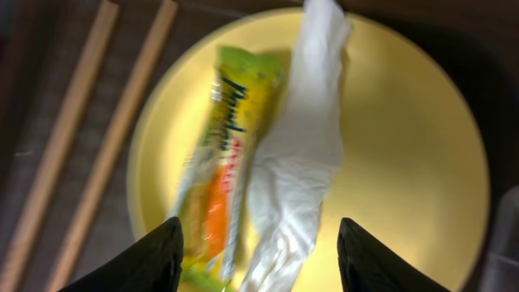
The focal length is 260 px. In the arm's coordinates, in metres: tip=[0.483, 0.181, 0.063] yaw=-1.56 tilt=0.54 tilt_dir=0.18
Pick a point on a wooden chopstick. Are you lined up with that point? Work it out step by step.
Wooden chopstick: at (27, 230)
Where the gripper would land: (266, 217)
Gap right in the image: about -0.158 m
Gap up in the image: about -0.015 m
Image right, in the arm's axes = (cos(yaw), sin(yaw)) = (cos(-1.56), sin(-1.56)) = (0.011, -1.000)
Image up, in the arm's axes = (-sin(yaw), cos(yaw)) = (1.000, 0.011)
Move = gap right * image right + gap up * image up = -0.158 * (0.011, -1.000) + (-0.015) * (1.000, 0.011) = (-0.017, 0.158) m
Goal = tip + move = (0.483, 0.181) + (-0.017, 0.158) = (0.466, 0.339) m
Length of the move = sqrt((-0.017)^2 + 0.158^2) = 0.159 m
Lined up (within 0.02 m)? 0.159 >= 0.02, so no
